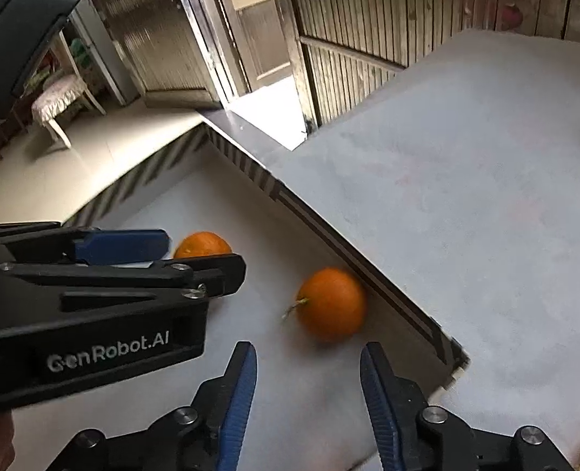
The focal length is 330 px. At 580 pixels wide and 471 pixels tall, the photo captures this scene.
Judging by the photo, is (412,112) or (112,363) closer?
(112,363)

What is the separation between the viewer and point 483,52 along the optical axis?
297mm

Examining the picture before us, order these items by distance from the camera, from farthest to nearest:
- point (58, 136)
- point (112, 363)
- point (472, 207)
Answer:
point (58, 136) > point (472, 207) > point (112, 363)

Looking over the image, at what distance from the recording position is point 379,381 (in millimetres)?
91

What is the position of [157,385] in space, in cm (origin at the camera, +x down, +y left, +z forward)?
(7.8, 7.1, 15.4)

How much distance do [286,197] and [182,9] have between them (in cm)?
168.3

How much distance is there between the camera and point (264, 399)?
0.140 metres

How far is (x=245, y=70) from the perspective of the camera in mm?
1764

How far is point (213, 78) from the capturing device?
167.4cm

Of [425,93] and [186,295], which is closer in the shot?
[186,295]

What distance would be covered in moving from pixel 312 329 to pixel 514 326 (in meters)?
0.101

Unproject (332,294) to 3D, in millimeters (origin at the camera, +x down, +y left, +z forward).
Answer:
(24, -17, 134)

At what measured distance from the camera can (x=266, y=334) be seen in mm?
159

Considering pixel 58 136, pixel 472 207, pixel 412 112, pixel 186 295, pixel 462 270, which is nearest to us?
pixel 186 295

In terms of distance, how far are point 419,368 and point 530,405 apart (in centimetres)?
6.1

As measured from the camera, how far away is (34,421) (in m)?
0.152

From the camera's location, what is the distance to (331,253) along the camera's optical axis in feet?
0.515

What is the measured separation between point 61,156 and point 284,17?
219.6cm

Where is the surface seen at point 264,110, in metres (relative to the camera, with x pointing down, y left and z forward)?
(-0.689, 0.142, 1.744)

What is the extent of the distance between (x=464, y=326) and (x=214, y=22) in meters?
1.829

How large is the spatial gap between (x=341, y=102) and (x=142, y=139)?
1.405 metres

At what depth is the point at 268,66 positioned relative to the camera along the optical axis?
1.835 meters

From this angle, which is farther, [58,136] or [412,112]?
[58,136]
